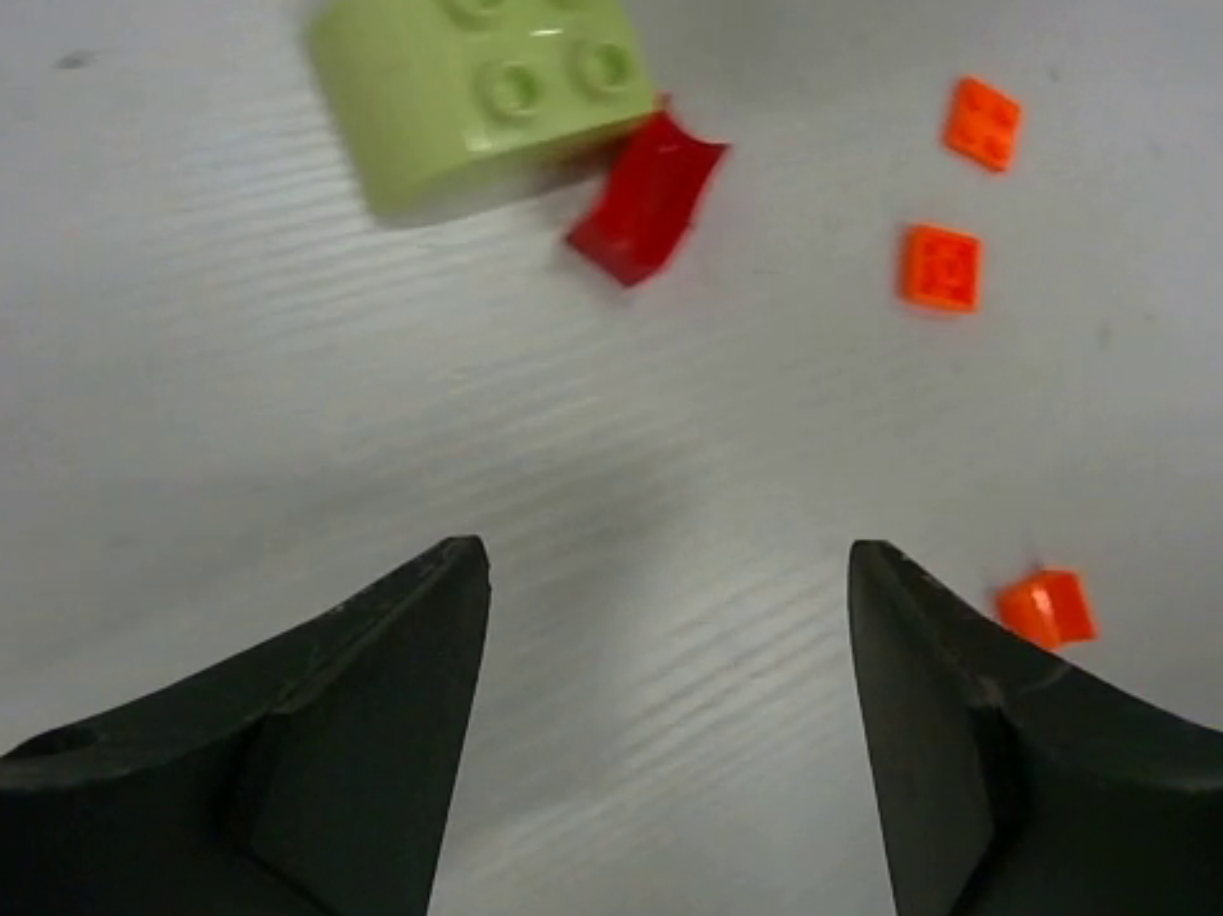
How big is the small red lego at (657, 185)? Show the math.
Real span ≈ 2.9 cm
Endpoints: (604, 270), (689, 136)
Span in pixels = √((689 − 604)² + (270 − 136)²) = 159 px
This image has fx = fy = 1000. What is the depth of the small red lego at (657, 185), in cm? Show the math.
Distance = focal length × real span ÷ span in pixels = 1000 × 2.9 ÷ 159 = 18.2 cm
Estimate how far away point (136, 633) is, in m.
0.151
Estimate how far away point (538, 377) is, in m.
0.178
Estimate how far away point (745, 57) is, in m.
0.197
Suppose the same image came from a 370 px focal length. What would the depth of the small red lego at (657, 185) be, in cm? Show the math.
Distance = focal length × real span ÷ span in pixels = 370 × 2.9 ÷ 159 = 6.7 cm
